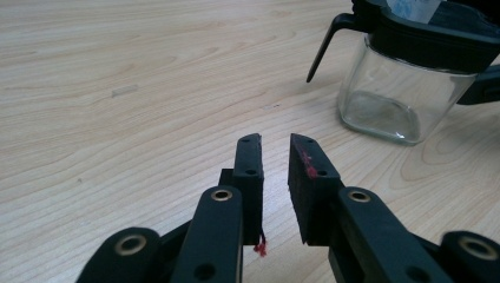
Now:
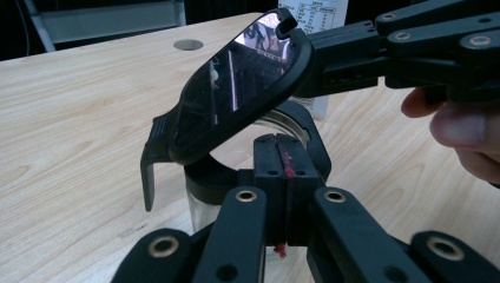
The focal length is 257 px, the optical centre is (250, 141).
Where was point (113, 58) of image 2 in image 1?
out of view
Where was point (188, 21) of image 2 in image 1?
out of view
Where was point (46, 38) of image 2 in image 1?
out of view
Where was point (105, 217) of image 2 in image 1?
[246, 95]
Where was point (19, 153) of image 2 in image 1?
[165, 48]
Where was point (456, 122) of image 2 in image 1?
out of view
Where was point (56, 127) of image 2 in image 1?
[186, 36]
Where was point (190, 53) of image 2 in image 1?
out of view
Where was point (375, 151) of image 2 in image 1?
hidden
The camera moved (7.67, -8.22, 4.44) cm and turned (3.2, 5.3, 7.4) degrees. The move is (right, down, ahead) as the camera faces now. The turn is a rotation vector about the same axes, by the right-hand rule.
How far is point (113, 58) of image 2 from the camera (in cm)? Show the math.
Same point in image 1: out of view, so can't triangulate
Depth by eye: about 37.5 cm
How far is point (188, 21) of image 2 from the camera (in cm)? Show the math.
Same point in image 1: out of view, so can't triangulate
Depth by eye: about 161.0 cm
